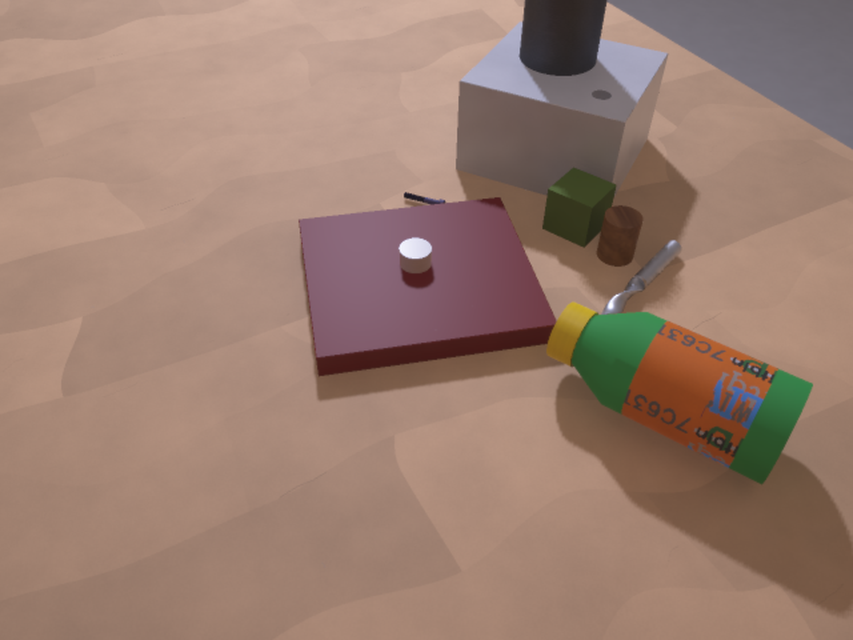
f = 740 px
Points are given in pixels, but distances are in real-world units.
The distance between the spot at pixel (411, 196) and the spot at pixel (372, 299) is 11.1cm.
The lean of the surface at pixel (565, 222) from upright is 0°.
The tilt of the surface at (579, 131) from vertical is 0°.
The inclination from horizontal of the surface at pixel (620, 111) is 0°.
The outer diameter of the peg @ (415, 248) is 1.8cm.
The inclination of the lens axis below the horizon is 45°.
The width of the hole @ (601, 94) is 1.2cm.
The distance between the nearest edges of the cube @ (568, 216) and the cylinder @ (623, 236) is 0.7cm.
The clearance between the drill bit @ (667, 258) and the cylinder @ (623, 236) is 1.0cm.
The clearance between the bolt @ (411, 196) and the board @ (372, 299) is 1.0cm.
